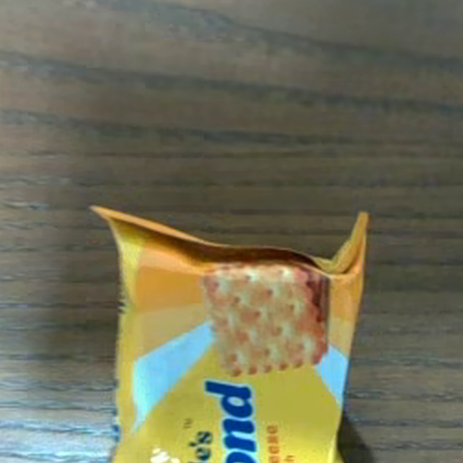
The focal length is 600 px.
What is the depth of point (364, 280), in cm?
14.6
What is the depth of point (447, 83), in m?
0.155
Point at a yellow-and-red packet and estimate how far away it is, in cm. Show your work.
Pixel: (237, 311)
Endpoints: (118, 350), (350, 350)
Size in the image = 350 - 118 = 232 px
Real size ≈ 4.6 cm
Distance from the camera = focal length · real size / size in the image = 600 · 4.6 / 232 = 11.9 cm
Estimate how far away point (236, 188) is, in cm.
15.0
